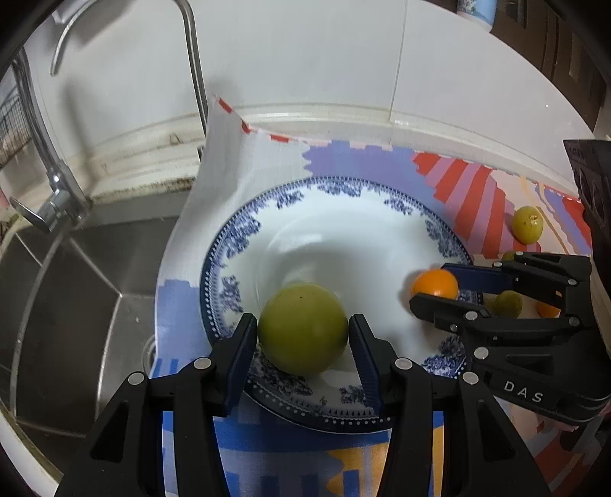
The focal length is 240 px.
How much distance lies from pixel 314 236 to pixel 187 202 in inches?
4.43

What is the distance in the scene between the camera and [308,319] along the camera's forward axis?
0.101 meters

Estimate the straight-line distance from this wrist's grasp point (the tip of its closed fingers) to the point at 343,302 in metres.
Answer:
0.043

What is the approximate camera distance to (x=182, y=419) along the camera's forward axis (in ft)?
0.152

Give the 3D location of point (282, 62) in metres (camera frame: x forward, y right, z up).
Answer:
(0.210, -0.025, 0.239)

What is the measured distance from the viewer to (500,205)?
24.9cm

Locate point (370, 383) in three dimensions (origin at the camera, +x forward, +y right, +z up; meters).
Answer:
(0.076, 0.025, -0.046)

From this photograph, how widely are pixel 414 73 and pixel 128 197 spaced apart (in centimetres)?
43.6

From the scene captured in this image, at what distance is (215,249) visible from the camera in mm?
172

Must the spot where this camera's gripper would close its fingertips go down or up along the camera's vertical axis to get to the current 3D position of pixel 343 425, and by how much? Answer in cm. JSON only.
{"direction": "down", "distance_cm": 5.4}

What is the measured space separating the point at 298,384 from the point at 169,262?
147 mm

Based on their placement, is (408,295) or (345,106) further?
(345,106)

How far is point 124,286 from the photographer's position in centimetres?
35.7

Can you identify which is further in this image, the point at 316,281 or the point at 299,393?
the point at 316,281

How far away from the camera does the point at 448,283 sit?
13.9 cm

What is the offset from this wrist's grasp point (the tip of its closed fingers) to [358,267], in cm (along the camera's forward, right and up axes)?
(4.8, 4.4, 2.9)

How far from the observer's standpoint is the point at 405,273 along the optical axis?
0.175 metres

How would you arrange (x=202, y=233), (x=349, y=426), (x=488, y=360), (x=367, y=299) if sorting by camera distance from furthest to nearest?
(x=202, y=233), (x=367, y=299), (x=349, y=426), (x=488, y=360)

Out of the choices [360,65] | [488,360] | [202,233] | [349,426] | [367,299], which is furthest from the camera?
[360,65]

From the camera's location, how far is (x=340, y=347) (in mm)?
107

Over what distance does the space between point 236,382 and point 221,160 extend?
0.202m

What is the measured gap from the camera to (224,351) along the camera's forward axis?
8.3 centimetres

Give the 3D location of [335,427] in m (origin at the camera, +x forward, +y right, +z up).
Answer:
(0.101, 0.017, -0.089)

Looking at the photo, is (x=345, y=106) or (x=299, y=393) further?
(x=345, y=106)

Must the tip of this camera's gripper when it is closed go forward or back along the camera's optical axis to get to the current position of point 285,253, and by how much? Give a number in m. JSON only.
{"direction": "forward", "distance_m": 0.054}

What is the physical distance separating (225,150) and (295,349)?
0.203m

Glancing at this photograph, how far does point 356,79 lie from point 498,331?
0.305 metres
